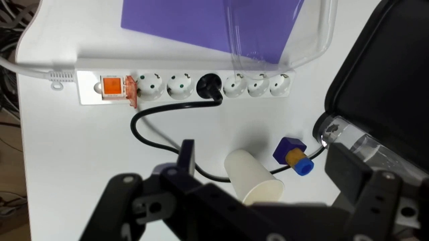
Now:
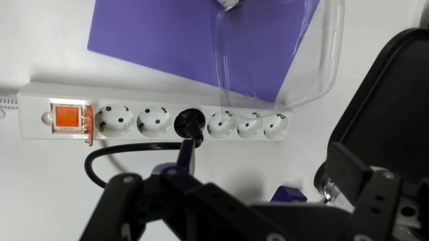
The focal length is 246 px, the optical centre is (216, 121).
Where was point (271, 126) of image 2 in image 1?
[276, 84]
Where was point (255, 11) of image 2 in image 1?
out of view
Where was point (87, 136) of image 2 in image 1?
[130, 100]
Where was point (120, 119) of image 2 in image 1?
[152, 86]
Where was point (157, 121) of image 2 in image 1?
[181, 85]
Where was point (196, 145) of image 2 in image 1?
[218, 103]
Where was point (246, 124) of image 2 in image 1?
[255, 84]
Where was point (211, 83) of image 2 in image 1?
[225, 50]
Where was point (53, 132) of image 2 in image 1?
[103, 98]
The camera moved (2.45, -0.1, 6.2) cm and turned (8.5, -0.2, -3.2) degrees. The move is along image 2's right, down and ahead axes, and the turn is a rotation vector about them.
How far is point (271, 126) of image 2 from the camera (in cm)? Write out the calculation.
Same point in image 1: (276, 84)
Lens distortion: small
Corrected for the turn = (276, 84) rotated by (-8.5, 0.2, 3.2) degrees = (277, 124)
Shift in x = 277 - 271 = 6 px, too small to triangulate
Estimated depth ≈ 36.3 cm
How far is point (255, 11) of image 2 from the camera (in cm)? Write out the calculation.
Same point in image 1: out of view, so can't triangulate
Estimated depth ≈ 30.9 cm
